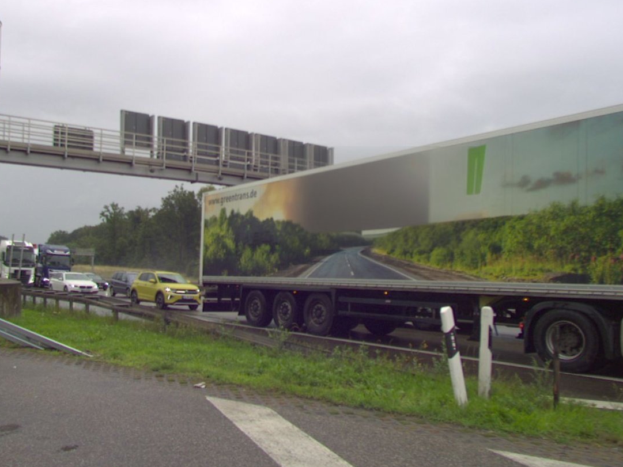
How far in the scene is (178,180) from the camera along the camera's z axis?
86.1ft

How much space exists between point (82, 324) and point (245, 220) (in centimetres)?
546

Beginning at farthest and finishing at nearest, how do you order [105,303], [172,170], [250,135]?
[250,135], [172,170], [105,303]

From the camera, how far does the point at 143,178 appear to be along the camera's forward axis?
25.2 meters

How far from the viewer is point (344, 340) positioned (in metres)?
13.3

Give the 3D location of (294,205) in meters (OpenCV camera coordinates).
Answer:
(-0.44, -0.70, 14.81)

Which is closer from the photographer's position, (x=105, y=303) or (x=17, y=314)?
(x=17, y=314)

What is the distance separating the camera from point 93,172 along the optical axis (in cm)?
2362

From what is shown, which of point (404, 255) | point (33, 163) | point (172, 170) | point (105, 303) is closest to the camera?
point (404, 255)

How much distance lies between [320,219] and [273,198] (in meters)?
1.98

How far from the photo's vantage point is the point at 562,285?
9.74m

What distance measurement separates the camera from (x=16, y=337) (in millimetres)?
9277

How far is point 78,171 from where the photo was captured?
76.8 ft

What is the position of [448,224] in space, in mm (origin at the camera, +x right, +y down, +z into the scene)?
(2548, -159, 11401)

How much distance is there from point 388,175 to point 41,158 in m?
15.7

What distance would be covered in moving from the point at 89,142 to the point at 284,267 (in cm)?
1385

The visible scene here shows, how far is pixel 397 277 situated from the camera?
1222 cm

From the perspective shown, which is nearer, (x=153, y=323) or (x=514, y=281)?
(x=514, y=281)

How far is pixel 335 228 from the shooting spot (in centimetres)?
1367

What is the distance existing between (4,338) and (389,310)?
30.2ft

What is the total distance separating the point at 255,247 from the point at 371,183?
4446 millimetres

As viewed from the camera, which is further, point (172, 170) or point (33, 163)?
point (172, 170)

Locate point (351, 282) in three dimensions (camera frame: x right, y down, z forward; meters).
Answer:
(0.89, 1.07, 13.17)
